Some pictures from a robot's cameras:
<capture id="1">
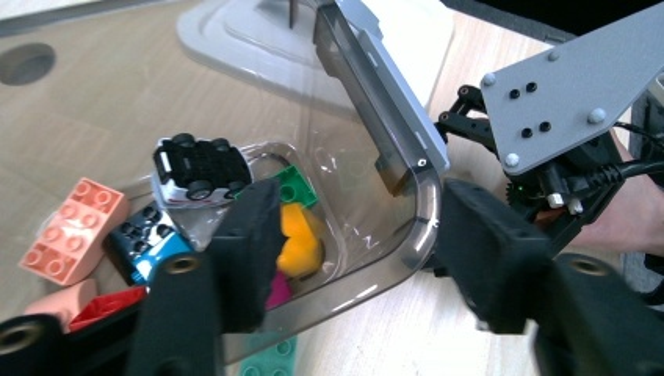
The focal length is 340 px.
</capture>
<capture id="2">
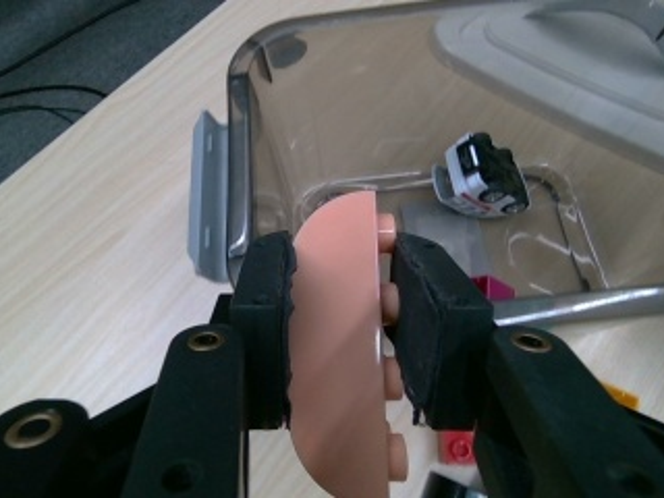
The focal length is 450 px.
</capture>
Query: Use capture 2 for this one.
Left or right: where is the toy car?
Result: right
